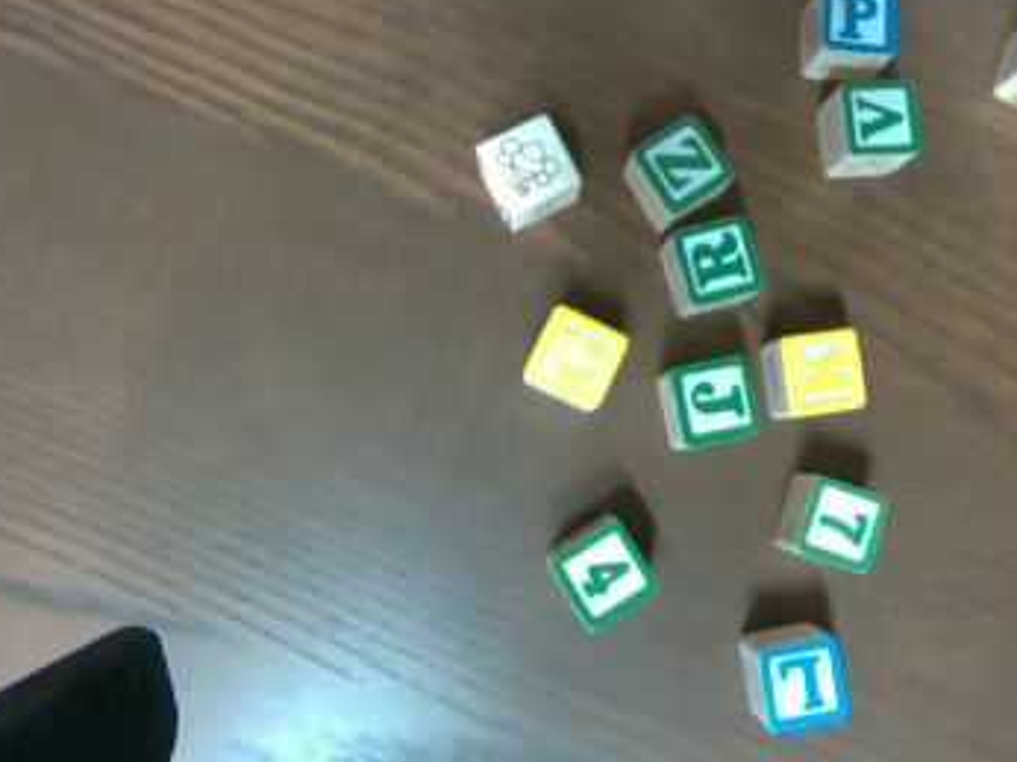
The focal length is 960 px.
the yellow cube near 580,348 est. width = 3.0 centimeters
